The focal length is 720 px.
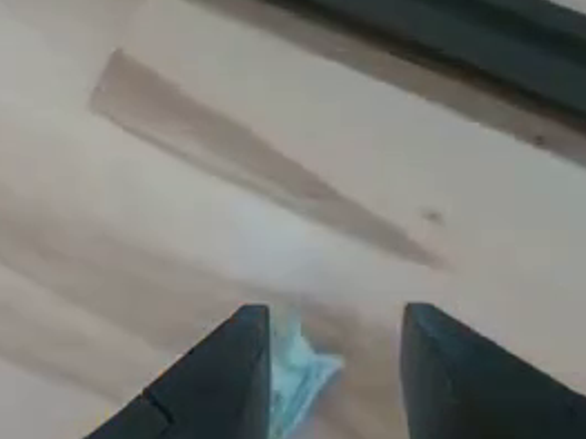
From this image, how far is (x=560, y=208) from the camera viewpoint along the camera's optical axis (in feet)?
0.602

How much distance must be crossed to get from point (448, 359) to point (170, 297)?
0.366ft

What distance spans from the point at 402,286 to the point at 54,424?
0.094m

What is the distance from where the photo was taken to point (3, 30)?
20.2cm

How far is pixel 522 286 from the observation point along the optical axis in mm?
181

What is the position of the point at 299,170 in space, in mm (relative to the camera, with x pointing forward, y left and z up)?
(190, -2, 13)

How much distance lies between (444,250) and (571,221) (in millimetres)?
32

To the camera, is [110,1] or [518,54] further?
[110,1]

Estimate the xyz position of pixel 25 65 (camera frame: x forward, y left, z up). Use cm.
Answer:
(20.0, 7.5, 4.3)

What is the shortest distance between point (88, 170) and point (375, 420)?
0.099 m

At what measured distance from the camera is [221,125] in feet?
0.634

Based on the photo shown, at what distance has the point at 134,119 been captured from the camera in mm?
195

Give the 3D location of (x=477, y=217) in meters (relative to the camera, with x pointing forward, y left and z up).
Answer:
(0.184, -0.046, 0.001)

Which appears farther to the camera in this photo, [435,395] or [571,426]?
[435,395]

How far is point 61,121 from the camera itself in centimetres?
19.6

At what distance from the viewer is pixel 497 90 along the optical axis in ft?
0.622

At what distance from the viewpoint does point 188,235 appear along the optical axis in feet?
0.619

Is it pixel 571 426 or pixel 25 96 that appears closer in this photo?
pixel 571 426

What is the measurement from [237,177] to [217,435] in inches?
5.03

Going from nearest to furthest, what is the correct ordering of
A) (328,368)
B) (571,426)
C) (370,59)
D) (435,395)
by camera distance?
(571,426), (435,395), (328,368), (370,59)

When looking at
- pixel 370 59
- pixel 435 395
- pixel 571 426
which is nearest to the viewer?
pixel 571 426

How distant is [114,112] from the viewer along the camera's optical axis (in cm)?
19.6

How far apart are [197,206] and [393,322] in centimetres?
5.8
